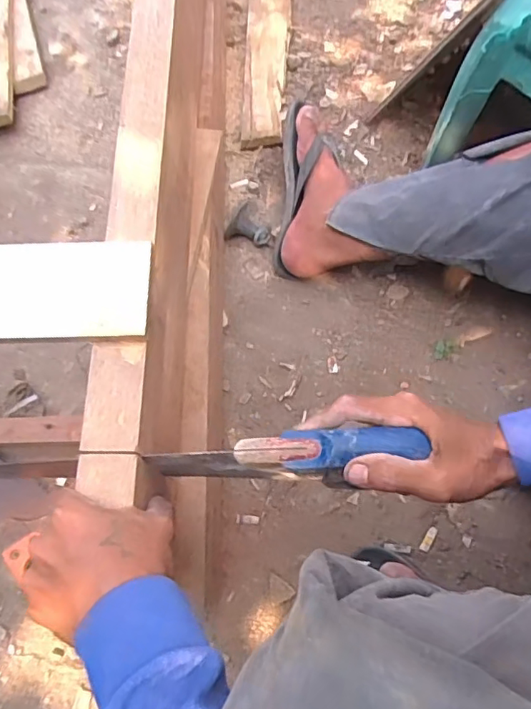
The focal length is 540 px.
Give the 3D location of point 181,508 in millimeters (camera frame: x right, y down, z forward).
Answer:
(-83, 154, 532)

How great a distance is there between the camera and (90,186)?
85.5 centimetres

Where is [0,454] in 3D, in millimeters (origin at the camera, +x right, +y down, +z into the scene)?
(-348, 133, 706)

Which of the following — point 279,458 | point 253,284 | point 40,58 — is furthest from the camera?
point 40,58

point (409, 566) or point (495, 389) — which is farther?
point (495, 389)

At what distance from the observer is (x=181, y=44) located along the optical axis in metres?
0.63

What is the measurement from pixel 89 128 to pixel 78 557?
2.492ft

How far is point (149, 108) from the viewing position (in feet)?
1.75

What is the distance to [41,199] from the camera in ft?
2.78

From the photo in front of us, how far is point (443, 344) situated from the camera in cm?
72.8

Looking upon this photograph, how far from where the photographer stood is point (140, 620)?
31.0 centimetres

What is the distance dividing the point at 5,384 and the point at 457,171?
2.113ft

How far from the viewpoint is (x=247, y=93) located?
868mm

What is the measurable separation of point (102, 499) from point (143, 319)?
0.14m

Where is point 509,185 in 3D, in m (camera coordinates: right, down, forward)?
(0.250, -0.172, 0.565)

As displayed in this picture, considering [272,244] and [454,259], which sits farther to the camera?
[272,244]

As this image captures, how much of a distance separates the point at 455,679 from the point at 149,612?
0.21 m

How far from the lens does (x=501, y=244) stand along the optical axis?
593 millimetres

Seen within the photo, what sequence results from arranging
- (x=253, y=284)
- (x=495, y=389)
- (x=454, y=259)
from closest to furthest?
(x=454, y=259)
(x=495, y=389)
(x=253, y=284)

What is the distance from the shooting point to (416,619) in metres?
0.19

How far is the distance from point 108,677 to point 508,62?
680mm

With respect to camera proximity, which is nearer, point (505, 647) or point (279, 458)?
point (505, 647)

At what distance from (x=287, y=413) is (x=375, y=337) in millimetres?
164
